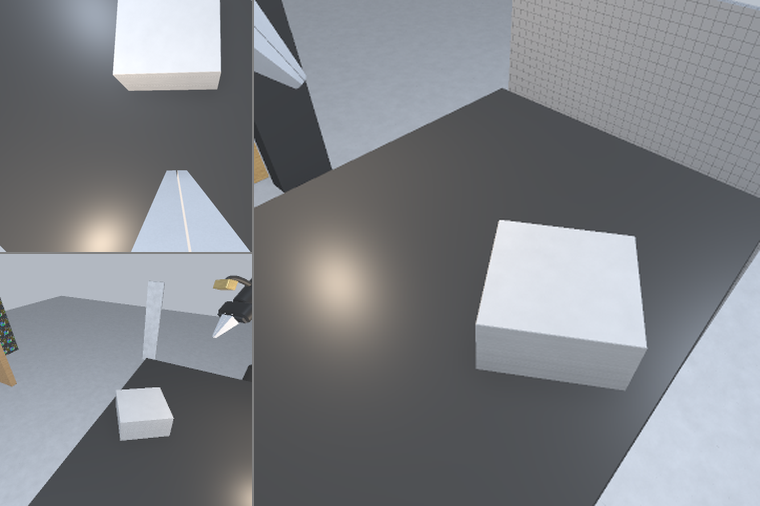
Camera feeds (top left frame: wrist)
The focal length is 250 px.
Query: In this camera frame, is the box above or below where the gripper is pointing, i.e. should it move up or down?
Result: up
Query: Along the approach direction, how far is the box past the fingertips (centimetres)? Digits only.
Result: 30.4
